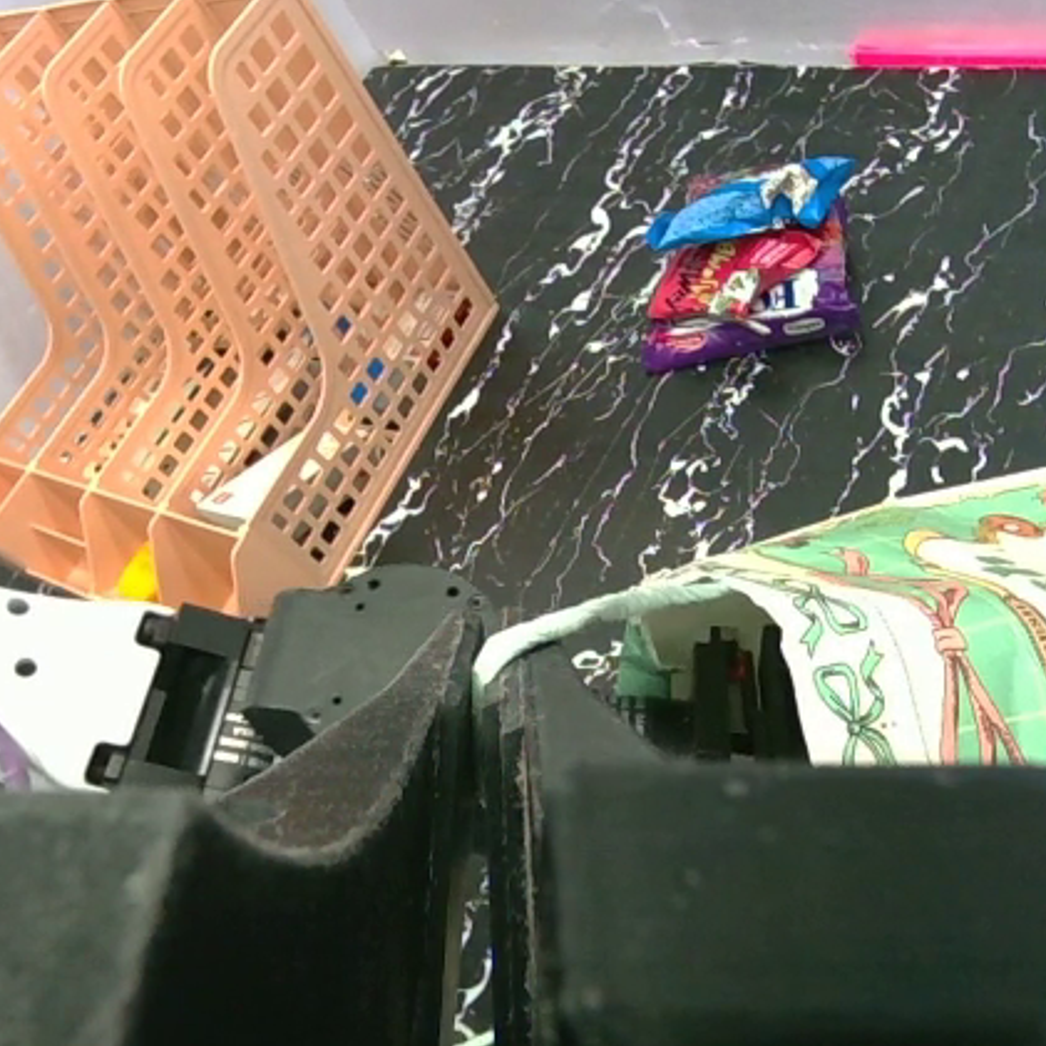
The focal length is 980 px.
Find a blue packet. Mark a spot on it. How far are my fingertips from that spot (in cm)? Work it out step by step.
Where the fingertips would meet: pixel (490, 626), depth ≈ 14.9 cm
Blue packet: pixel (793, 195), depth ≈ 55.8 cm
Forward = object depth − fingertip depth = 55.8 − 14.9 = 40.9 cm
Right of the fingertips ≈ 15.1 cm
Down from the fingertips ≈ -20.1 cm
Distance = √(forward² + right² + down²) = √(40.9² + 15.1² + (-20.1)²) = 48.0 cm
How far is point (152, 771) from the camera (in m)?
0.29
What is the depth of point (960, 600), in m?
0.23
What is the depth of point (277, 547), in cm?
59.7
